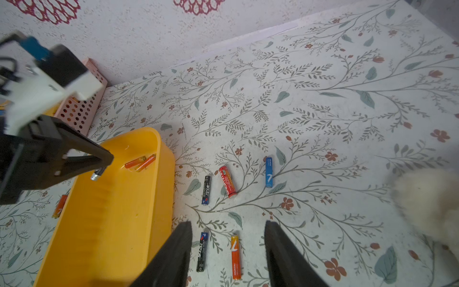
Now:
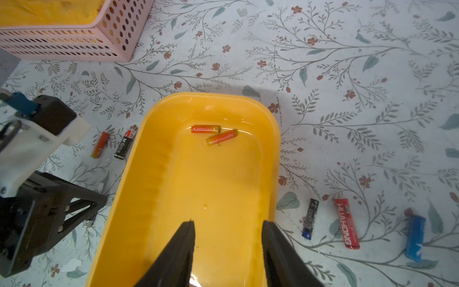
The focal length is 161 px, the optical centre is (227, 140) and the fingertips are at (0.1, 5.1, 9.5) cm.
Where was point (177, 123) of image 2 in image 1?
[116, 165]
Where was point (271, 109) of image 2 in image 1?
[179, 131]
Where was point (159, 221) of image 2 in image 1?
[103, 244]
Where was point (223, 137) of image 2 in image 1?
[145, 162]
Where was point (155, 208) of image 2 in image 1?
[99, 234]
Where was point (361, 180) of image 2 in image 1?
[236, 151]
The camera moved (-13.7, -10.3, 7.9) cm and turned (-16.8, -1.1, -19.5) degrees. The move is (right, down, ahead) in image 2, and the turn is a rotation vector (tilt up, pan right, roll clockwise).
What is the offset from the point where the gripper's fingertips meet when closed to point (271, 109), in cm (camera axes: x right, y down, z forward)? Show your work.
Match in image 1: (179, 131)
Lens distortion: small
Without the rotation = (179, 131) rotated by (16.8, 1.1, 19.5) degrees = (193, 66)
Shift in x = 193 − 271 = -78 px
Pixels from centre = 193 − 227 = -34 px
Depth = (focal length × move right − pixels from centre × move ahead) / shift = (161 × (-13.7) − (-34) × 7.9) / (-78) = (-2205.7 − (-268.6)) / (-78) = -1937.1 / (-78) = 24.8 cm
Right of the camera ≈ 6.8 cm
Down from the camera ≈ -4.5 cm
From the fingertips = (right, down, depth) − fingertips = (6.8, -4.5, 24.8) − (0.1, 5.1, 9.5) = (6.7, -9.6, 15.3) cm
Between the fingers? no
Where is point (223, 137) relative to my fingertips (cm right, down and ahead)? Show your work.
Match in image 1: (145, 162)
Lens distortion: small
Without the rotation = (145, 162) rotated by (16.8, 1.1, 19.5) degrees = (152, 86)
Shift in x = 152 − 223 = -71 px
Pixels from centre = 152 − 227 = -75 px
Depth = (focal length × move right − pixels from centre × move ahead) / shift = (161 × (-13.7) − (-75) × 7.9) / (-71) = (-2205.7 − (-592.5)) / (-71) = -1613.2 / (-71) = 22.7 cm
Right of the camera = (x − centre x) × depth / focal length = (223 − 227) × 22.7 / 161 = -0.6 cm
Down from the camera = (y − centre y) × depth / focal length = (137 − 140) × 22.7 / 161 = -0.4 cm
From the fingertips = (right, down, depth) − fingertips = (-0.6, -0.4, 22.7) − (0.1, 5.1, 9.5) = (-0.7, -5.5, 13.2) cm
Between the fingers? no
